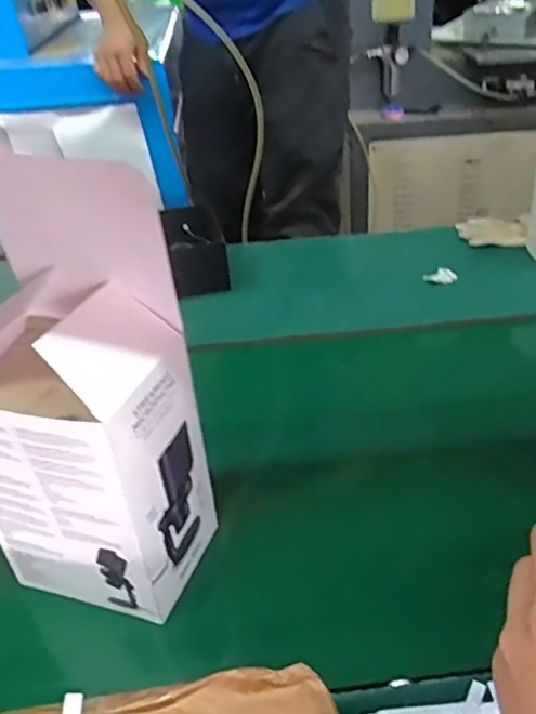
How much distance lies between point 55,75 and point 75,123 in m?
0.096

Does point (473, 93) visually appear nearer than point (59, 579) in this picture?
No

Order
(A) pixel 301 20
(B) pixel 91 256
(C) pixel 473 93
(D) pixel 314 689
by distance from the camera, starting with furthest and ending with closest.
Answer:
(C) pixel 473 93
(A) pixel 301 20
(B) pixel 91 256
(D) pixel 314 689

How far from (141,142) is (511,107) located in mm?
1243

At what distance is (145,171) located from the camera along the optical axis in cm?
141.1

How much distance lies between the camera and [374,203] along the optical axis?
208.0 centimetres

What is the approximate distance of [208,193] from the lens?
4.684 ft

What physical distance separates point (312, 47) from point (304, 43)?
15mm

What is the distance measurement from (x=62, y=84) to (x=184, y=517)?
1031mm

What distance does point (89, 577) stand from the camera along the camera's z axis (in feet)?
1.827

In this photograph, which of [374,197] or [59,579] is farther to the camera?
[374,197]

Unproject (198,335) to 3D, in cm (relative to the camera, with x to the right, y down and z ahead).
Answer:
(-11.1, -3.4, 104.6)

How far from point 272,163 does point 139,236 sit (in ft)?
2.626

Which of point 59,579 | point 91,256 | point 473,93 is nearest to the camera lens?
point 91,256

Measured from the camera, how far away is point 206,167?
138.8 cm

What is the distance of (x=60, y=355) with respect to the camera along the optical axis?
0.442m

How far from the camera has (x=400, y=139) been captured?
2063mm

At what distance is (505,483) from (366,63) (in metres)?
1.651

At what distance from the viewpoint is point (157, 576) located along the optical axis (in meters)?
0.535

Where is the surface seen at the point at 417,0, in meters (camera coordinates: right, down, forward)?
(0.446, -1.062, 1.864)

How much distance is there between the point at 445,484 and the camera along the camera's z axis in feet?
2.220

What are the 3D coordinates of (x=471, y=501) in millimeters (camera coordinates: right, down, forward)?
(216, 153, 658)

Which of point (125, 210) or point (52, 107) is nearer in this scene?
point (125, 210)
